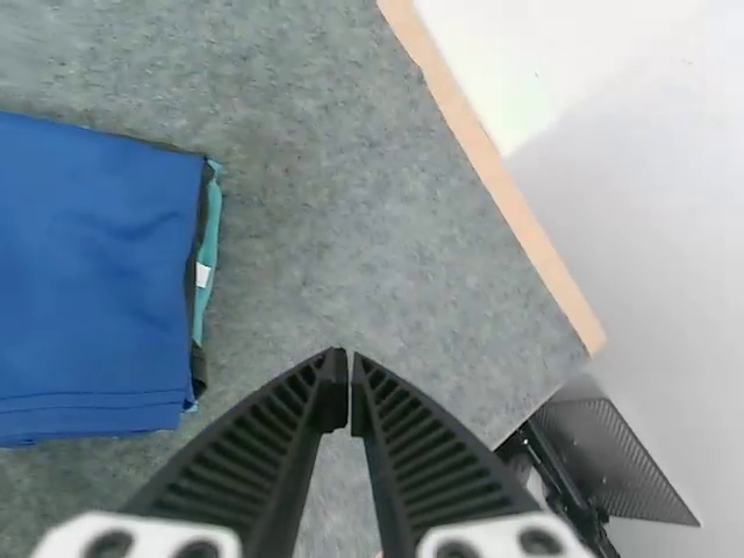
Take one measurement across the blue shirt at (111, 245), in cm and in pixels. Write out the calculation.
Physical size: about 15.9 cm
Endpoints: (111, 134), (111, 435)
Apparent size = 435 - 134 = 301 px
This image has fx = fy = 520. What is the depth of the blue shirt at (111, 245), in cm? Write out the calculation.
Distance = focal length * physical size / apparent size = 520 * 15.9 / 301 = 27.5 cm
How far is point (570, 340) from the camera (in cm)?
45.8
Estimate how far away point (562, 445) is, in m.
1.062
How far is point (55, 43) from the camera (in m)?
0.340
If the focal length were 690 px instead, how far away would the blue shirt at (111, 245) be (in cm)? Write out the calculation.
Distance = focal length * physical size / apparent size = 690 * 15.9 / 301 = 36.4 cm
